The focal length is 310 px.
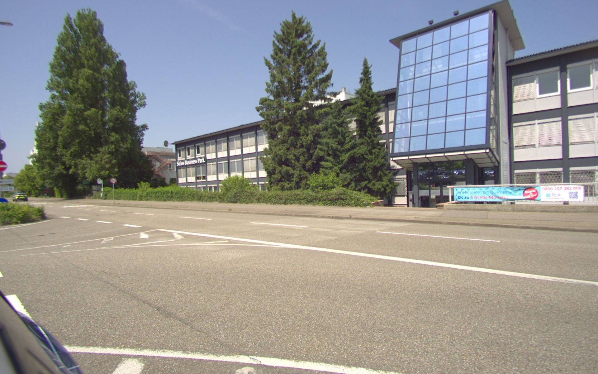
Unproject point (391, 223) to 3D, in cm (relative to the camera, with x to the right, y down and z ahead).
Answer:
(419, 157, 1332)

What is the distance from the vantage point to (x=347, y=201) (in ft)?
62.2

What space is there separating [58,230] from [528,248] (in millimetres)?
16492

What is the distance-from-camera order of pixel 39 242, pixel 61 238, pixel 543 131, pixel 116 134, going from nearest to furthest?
pixel 39 242 → pixel 61 238 → pixel 543 131 → pixel 116 134

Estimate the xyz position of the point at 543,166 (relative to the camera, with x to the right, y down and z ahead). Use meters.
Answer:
(18.25, -1.35, 22.76)

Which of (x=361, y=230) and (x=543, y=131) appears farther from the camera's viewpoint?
(x=543, y=131)

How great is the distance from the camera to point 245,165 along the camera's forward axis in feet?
149

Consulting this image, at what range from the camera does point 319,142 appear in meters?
25.2

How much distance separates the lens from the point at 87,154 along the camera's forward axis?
193 feet

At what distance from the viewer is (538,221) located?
1162 cm

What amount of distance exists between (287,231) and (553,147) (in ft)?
73.8

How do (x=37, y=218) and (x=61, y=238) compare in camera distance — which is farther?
(x=37, y=218)

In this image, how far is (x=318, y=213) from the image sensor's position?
17.5m

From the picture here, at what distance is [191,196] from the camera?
1227 inches

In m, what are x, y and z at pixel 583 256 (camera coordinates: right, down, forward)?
(5.81, 1.38, 6.24)

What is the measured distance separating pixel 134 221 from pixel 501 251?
16.2 metres

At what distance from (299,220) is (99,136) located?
178ft

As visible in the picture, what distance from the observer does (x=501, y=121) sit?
21974 mm

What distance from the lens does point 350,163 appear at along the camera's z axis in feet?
84.3

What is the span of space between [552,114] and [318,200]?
18024 millimetres

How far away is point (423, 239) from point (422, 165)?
15185mm

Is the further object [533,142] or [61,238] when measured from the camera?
[533,142]

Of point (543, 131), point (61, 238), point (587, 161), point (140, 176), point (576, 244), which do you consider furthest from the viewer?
point (140, 176)
